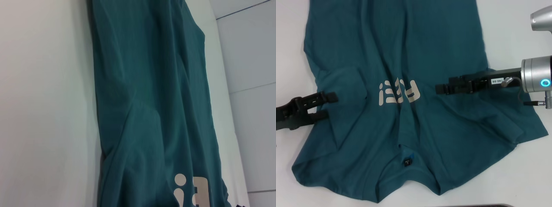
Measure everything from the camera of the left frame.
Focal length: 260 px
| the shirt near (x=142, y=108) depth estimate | 23.5 centimeters |
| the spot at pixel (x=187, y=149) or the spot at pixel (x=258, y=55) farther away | the spot at pixel (x=258, y=55) |
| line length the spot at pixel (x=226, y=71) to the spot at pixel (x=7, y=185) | 111.0 centimeters |
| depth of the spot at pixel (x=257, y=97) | 101.6 centimeters |
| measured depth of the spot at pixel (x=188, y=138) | 32.7 centimeters |
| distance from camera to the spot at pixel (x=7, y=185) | 12.8 centimeters |
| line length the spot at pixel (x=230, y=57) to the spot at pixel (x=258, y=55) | 11.2 centimeters |
